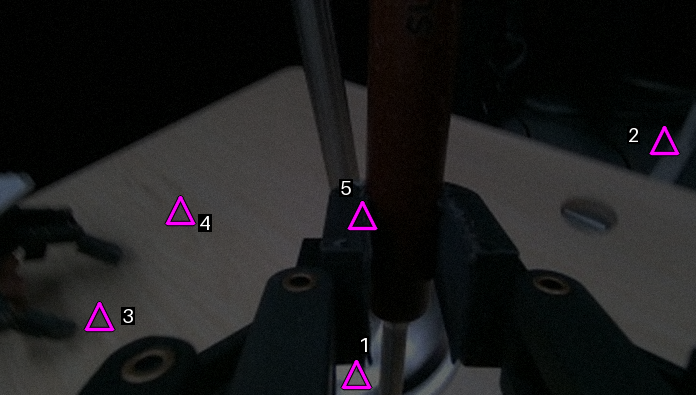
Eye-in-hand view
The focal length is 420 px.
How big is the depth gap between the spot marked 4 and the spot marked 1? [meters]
I'd say 0.183m.
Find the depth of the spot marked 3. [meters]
Roughly 0.396m.
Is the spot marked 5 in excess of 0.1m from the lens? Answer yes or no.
No.
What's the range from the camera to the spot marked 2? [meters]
Depth: 1.392m.
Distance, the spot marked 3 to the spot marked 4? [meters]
Roughly 0.140m.
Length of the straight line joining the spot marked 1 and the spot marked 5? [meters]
I'd say 0.255m.
